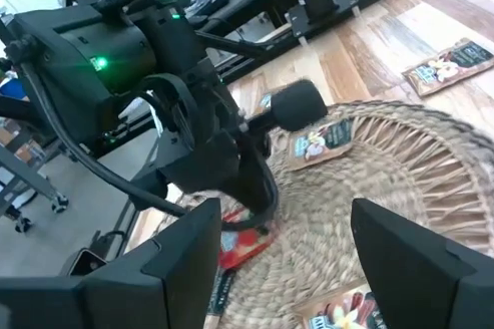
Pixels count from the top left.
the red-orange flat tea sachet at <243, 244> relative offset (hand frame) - left by 0.022 m, down by 0.131 m, forward by 0.161 m
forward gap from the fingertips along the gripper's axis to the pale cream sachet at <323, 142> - 0.246 m
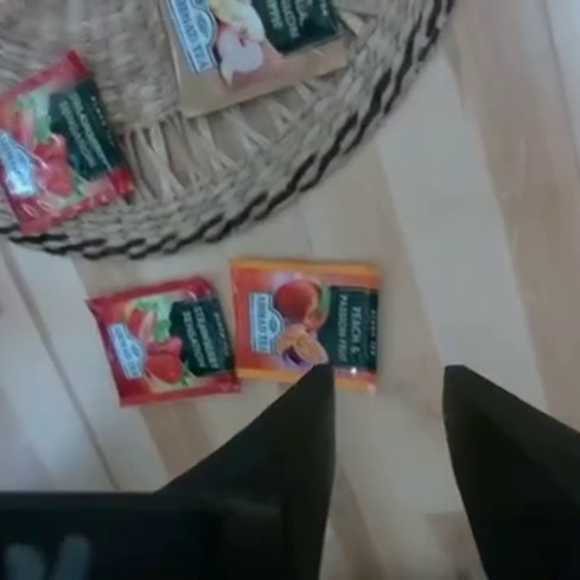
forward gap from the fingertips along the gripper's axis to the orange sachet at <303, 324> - 0.143 m
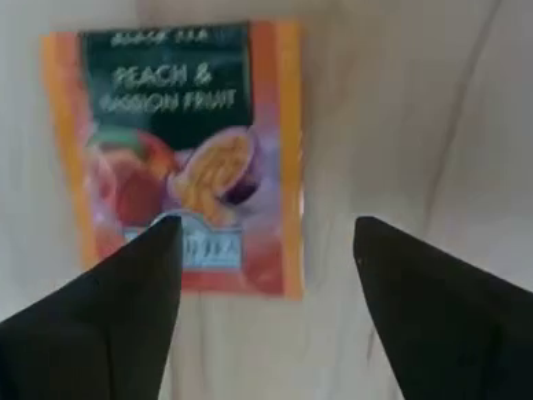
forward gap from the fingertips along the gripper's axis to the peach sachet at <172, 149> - 0.009 m
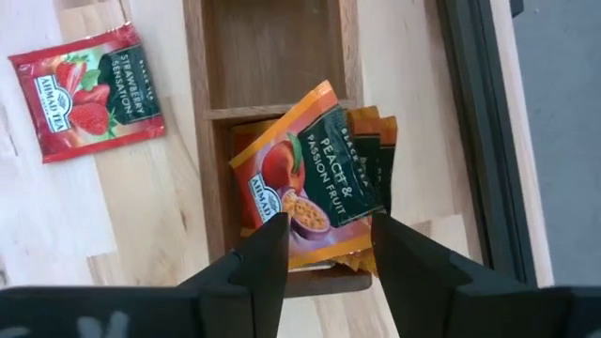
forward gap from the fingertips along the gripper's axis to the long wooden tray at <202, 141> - 0.040 m
